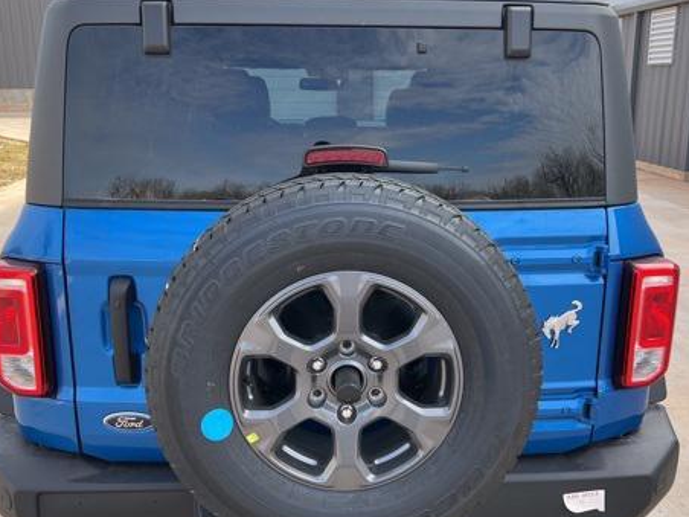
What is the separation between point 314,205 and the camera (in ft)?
5.46

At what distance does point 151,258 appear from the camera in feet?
6.22

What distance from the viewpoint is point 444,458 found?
1.74m

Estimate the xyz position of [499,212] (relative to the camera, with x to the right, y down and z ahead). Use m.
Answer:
(0.43, -0.13, 1.98)

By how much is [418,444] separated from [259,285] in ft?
1.82

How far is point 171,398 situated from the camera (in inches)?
67.0

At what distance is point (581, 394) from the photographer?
6.84 feet

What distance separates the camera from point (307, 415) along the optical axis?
1733 millimetres

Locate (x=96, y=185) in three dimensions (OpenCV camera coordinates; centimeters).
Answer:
(-67, -20, 195)

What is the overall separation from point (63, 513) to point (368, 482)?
865mm

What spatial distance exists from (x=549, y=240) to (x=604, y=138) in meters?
0.35

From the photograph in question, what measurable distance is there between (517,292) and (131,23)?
1.22m

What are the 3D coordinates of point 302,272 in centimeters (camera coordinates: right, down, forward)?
(-10, 3, 166)

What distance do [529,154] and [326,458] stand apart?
1.00 meters

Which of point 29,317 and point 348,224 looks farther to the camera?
point 29,317

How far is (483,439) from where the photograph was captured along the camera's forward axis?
1.73m

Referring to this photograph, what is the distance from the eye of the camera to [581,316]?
2.02 meters

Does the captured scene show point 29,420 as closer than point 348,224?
No

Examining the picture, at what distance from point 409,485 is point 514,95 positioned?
43.1 inches

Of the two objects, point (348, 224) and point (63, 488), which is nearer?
point (348, 224)

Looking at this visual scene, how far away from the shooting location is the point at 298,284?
167 cm
